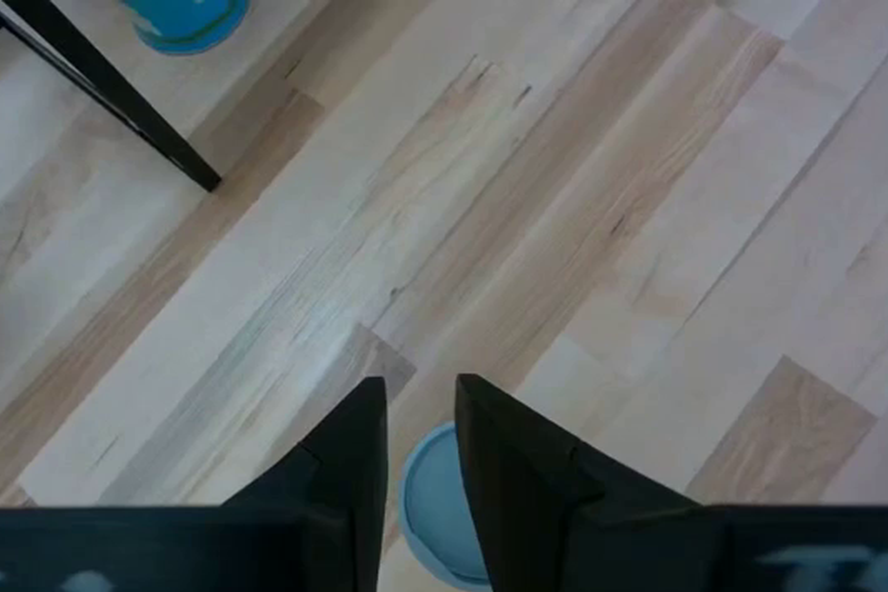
To place the can @ x=435, y=499 at the black shelf leg @ x=99, y=84, the robot would have to move it horizontally to the left in the image.
The answer for where the black shelf leg @ x=99, y=84 is vertically in the image relative to the can @ x=435, y=499 is up.
